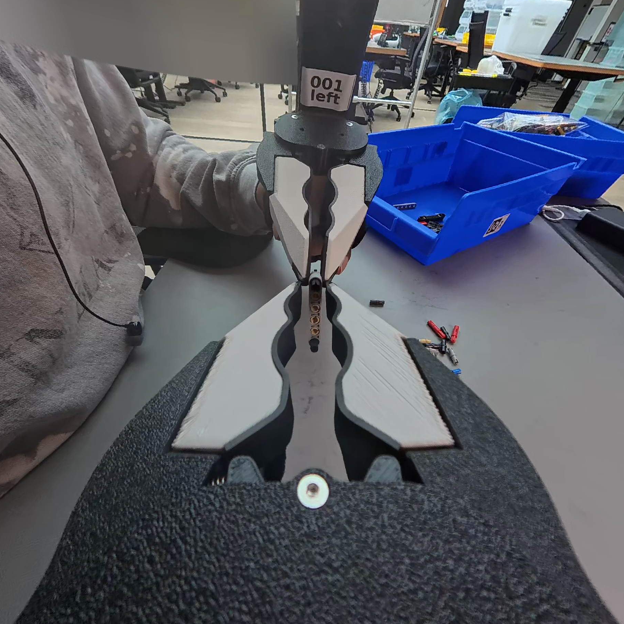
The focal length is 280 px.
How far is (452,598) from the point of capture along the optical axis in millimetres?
39

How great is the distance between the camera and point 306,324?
28.8 cm

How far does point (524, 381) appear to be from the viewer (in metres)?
0.25

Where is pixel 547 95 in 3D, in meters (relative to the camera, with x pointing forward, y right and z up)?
(4.322, 3.737, 3.444)

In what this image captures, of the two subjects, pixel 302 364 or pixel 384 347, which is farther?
pixel 302 364

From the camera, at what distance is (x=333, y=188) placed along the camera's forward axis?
18.9 cm

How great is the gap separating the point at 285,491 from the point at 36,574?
21.0cm

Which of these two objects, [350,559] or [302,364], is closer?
[350,559]

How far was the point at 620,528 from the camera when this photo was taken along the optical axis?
178 millimetres

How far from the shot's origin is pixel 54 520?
0.558ft

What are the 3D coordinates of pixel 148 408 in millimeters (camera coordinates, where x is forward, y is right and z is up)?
(72, -42, -25)

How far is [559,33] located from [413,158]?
488.5 centimetres

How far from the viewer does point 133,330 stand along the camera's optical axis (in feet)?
0.80

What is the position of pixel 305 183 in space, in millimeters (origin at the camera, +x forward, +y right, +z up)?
(186, -4, 87)

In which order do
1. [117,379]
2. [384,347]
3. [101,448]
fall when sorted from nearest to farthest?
[384,347] < [101,448] < [117,379]

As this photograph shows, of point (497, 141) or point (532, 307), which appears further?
point (497, 141)

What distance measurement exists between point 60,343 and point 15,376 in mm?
31

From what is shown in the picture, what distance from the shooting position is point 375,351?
9.0 cm

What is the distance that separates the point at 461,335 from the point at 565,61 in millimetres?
3730

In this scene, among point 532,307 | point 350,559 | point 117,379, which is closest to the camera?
point 350,559

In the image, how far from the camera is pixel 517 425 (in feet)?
0.73

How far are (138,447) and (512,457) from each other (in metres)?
0.08

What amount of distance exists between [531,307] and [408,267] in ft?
0.49
